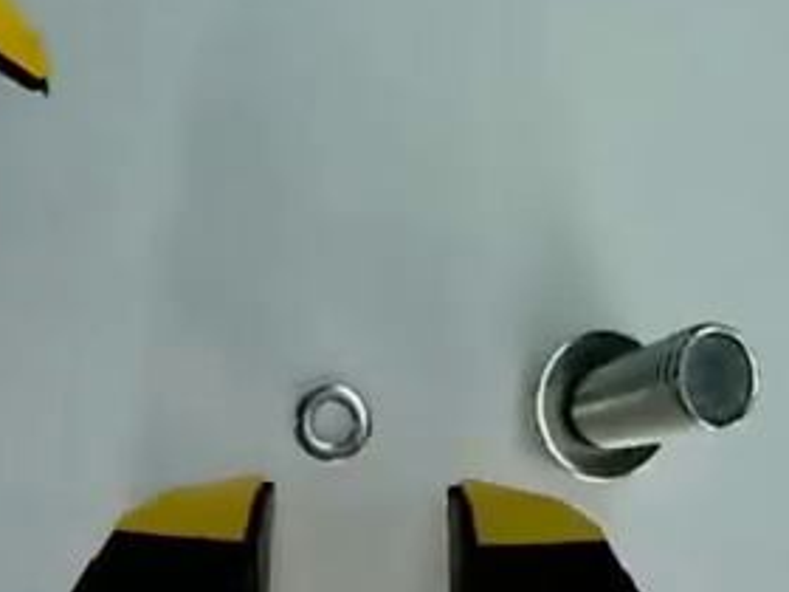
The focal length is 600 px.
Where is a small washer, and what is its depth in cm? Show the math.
Pixel: (331, 415)
Edge pixels: (297, 422), (370, 422)
Size in the image = 370 - 297 = 73 px
True size ≈ 1.8 cm
Depth = focal length * true size / size in the image = 600 * 1.8 / 73 = 14.8 cm
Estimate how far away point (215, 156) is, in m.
0.17
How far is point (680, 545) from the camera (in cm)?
12.4
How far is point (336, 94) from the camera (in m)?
0.18
